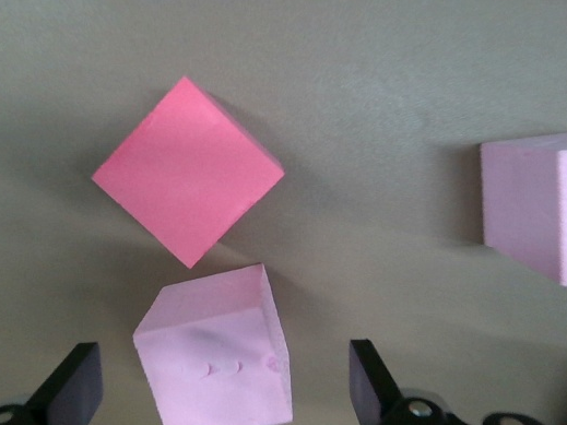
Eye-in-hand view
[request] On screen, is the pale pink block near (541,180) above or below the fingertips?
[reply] Above.
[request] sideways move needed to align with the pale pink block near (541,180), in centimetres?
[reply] Right by 13.8 centimetres.
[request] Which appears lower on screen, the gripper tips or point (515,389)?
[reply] Point (515,389).
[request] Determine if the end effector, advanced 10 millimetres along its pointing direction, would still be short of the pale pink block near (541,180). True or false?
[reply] True.
